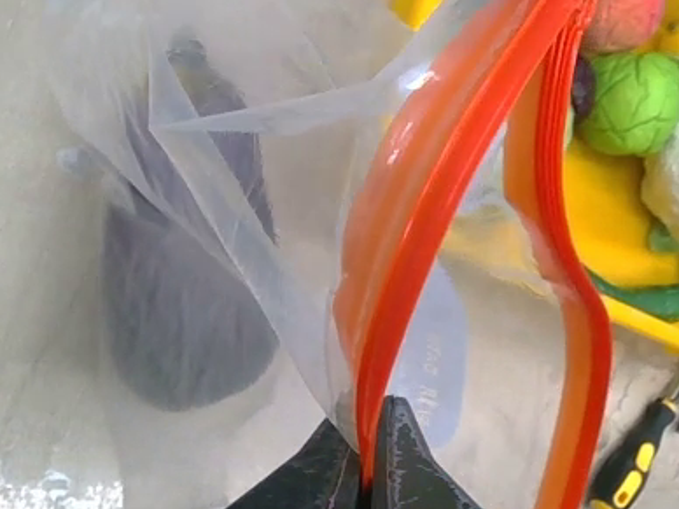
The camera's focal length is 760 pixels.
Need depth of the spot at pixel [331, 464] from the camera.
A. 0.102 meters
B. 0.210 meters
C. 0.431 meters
A
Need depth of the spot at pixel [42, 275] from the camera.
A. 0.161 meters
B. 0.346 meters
B
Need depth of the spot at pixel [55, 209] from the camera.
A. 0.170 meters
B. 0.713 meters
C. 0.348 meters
C
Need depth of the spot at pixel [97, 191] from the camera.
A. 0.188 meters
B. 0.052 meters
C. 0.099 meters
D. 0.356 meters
D
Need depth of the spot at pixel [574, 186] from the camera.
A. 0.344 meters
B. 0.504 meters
B
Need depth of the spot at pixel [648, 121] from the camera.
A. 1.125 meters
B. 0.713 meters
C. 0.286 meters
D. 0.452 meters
D
